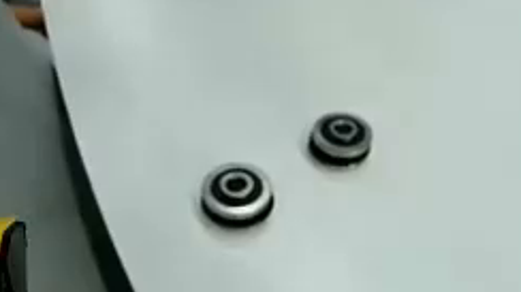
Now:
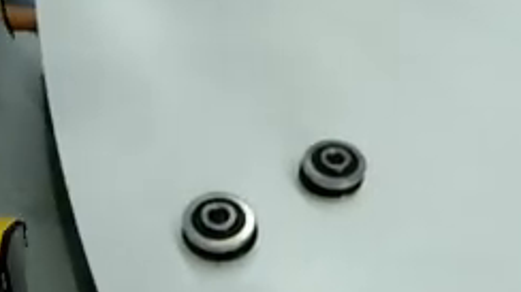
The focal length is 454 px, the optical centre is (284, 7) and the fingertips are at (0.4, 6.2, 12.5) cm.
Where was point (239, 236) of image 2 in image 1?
[256, 204]
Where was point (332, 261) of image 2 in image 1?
[344, 225]
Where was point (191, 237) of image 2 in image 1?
[210, 205]
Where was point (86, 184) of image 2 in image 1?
[103, 163]
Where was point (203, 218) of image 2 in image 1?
[222, 187]
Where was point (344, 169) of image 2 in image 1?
[352, 139]
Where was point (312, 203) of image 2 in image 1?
[323, 172]
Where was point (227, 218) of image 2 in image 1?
[244, 187]
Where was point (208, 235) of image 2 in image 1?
[226, 203]
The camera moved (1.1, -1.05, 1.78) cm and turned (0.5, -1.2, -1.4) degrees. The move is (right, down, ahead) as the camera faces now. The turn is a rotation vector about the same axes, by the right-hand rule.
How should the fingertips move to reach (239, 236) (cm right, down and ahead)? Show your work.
Same point in image 1: (256, 204)
Lens distortion: too large to triangulate
Depth ≈ 22.6 cm
Right of the camera ≈ -2.4 cm
Down from the camera ≈ 12.6 cm
From the fingertips = (right, down, depth) - fingertips = (-2.4, 12.6, 22.6) - (0.4, 6.2, 12.5) = (-2.8, 6.4, 10.1) cm
If I closed now, would that point be between the fingertips? no
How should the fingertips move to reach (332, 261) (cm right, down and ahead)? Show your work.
Same point in image 1: (344, 225)
Lens distortion: too large to triangulate
Depth ≈ 23.2 cm
Right of the camera ≈ 2.8 cm
Down from the camera ≈ 14.7 cm
From the fingertips = (right, down, depth) - fingertips = (2.8, 14.7, 23.2) - (0.4, 6.2, 12.5) = (2.4, 8.5, 10.7) cm
If I closed now, would that point be between the fingertips? no
